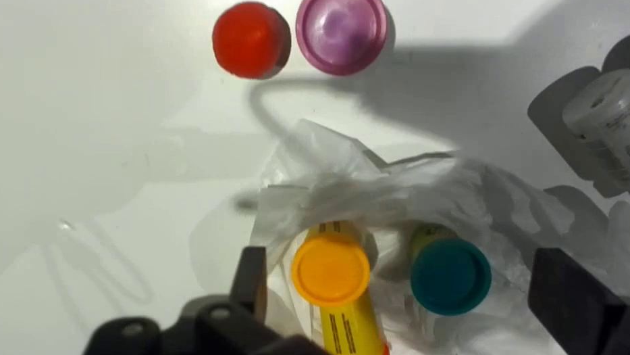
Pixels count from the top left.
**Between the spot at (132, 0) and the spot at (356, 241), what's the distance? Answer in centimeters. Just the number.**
22.0

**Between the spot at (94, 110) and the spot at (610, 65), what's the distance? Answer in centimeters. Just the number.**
35.0

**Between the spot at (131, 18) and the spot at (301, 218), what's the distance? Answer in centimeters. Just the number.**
17.8

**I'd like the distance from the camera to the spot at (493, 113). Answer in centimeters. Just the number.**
33.8

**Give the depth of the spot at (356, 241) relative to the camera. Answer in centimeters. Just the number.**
33.9

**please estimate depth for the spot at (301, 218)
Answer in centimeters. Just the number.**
30.1

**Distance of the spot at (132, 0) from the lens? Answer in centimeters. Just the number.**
33.1

